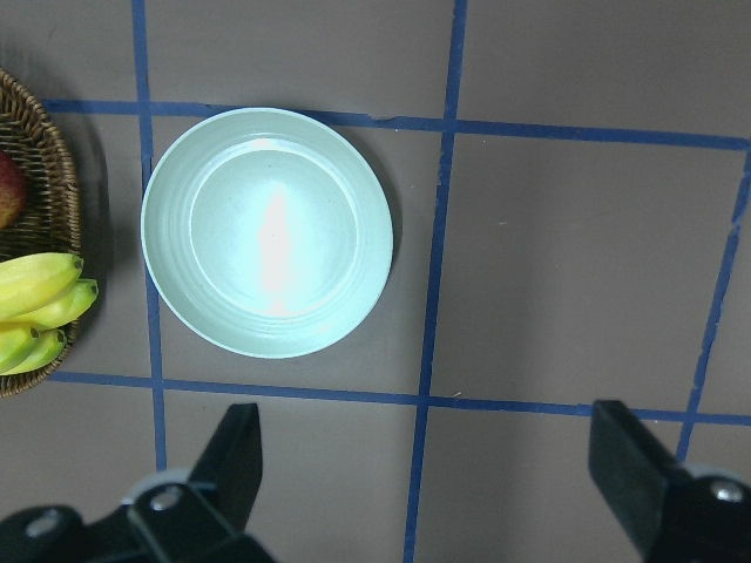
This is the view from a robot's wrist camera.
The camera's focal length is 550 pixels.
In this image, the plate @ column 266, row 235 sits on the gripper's left.
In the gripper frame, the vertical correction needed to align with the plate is 14 millimetres up.
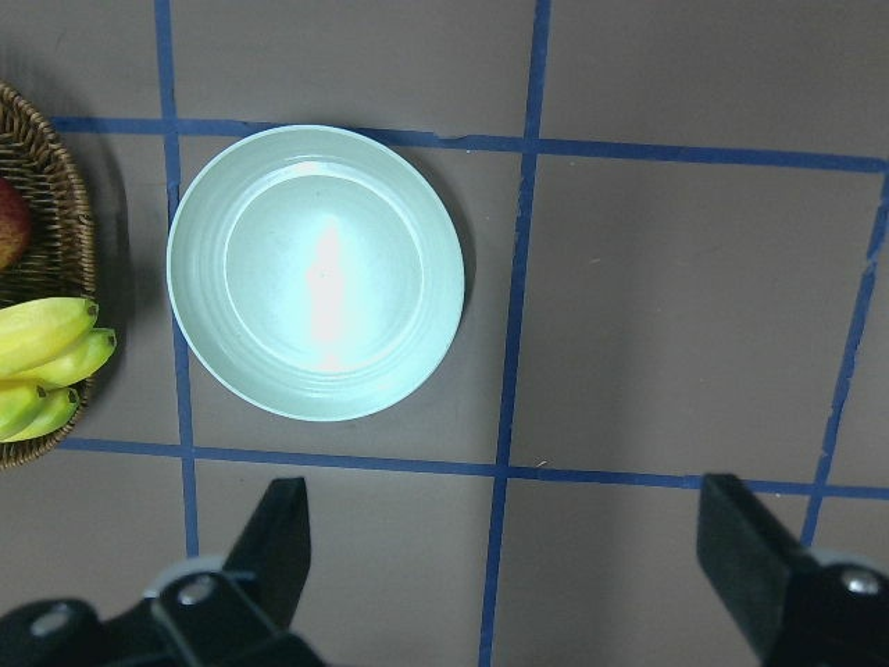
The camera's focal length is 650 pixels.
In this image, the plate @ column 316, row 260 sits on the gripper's left.
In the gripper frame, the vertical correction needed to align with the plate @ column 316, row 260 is 27 millimetres up.
